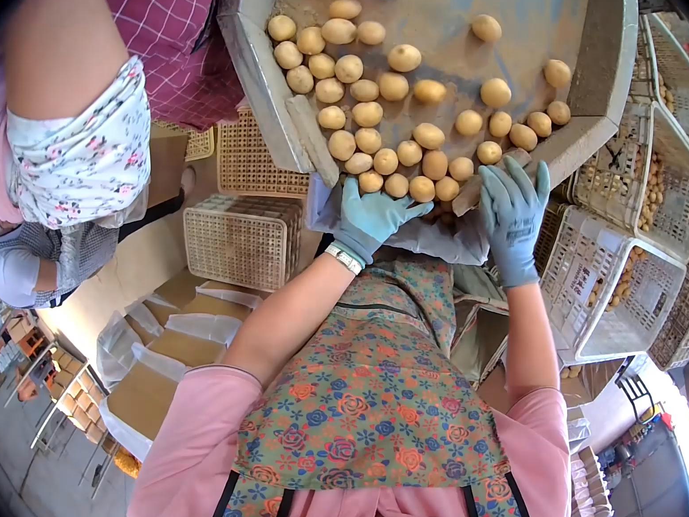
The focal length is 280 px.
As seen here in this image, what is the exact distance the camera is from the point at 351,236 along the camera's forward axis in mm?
439

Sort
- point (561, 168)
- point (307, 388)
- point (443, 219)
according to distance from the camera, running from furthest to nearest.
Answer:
point (443, 219), point (561, 168), point (307, 388)

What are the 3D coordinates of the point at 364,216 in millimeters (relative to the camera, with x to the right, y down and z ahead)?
(32, -69, 449)

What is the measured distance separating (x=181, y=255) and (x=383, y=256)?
1.327m

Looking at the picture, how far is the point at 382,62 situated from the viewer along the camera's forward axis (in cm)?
34.5

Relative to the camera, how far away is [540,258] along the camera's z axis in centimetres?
74.9

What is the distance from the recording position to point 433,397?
10.28 inches

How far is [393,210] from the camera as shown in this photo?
460 mm

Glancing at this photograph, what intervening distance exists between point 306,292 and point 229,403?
0.645 ft

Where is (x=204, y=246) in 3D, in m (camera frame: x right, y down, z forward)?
(-0.643, -0.057, 1.144)

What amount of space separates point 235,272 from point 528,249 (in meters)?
1.154

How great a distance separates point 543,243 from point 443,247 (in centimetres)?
45.6

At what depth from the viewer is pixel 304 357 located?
0.317m

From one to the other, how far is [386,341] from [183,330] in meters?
0.911

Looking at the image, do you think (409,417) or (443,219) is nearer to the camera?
(409,417)

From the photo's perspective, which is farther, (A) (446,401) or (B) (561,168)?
(B) (561,168)

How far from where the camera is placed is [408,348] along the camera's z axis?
1.191ft

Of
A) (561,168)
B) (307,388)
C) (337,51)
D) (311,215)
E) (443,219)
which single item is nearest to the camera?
(307,388)

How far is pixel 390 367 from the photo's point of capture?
30.1 cm

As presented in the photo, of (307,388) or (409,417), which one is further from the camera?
(307,388)

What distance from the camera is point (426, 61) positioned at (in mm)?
337

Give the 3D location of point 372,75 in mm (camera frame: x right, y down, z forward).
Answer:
(44, -297, 374)

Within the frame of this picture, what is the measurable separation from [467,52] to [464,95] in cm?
7.8
